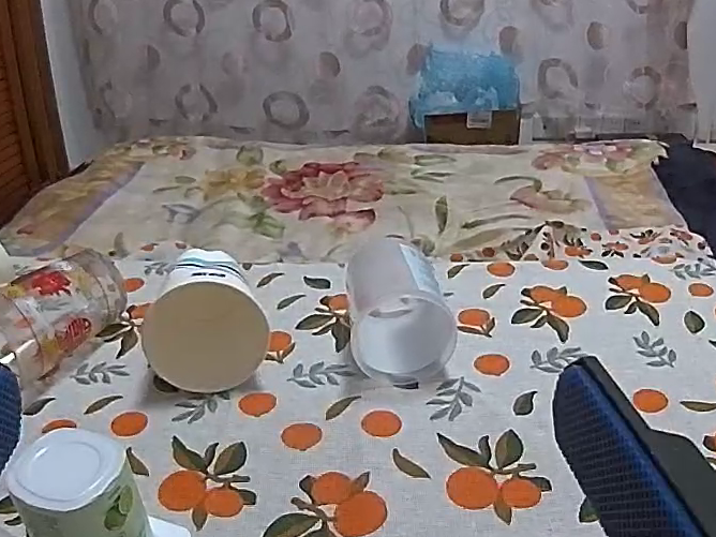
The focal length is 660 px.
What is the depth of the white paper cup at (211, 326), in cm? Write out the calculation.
Actual size ~ 6.8 cm
Endpoints: (158, 297), (264, 355)
Apparent size = sqrt((264 - 158)**2 + (355 - 297)**2) = 121 px
Depth = focal length * actual size / apparent size = 660 * 6.8 / 121 = 37.1 cm
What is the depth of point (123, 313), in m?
0.460
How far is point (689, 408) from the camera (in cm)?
29.2
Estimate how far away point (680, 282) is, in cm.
40.9
